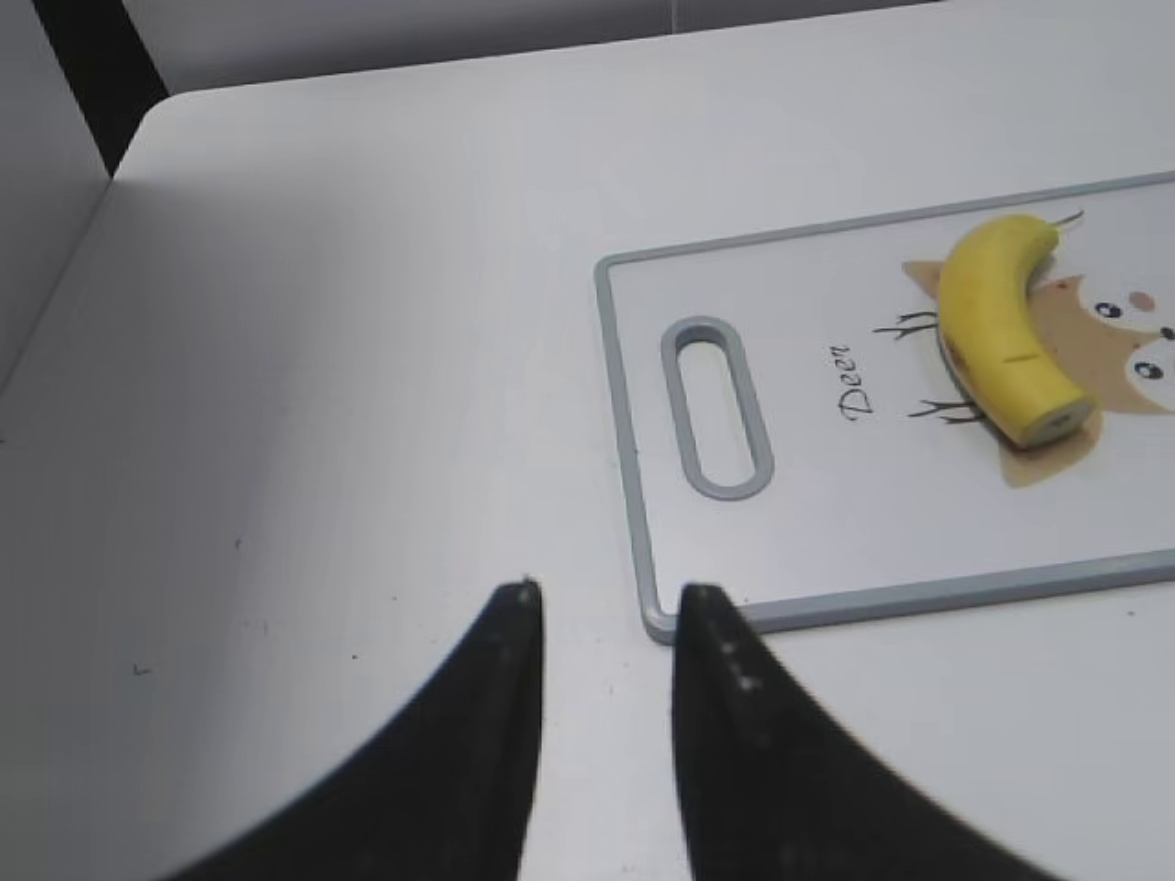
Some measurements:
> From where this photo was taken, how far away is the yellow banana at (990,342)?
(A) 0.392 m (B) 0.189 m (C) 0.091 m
A
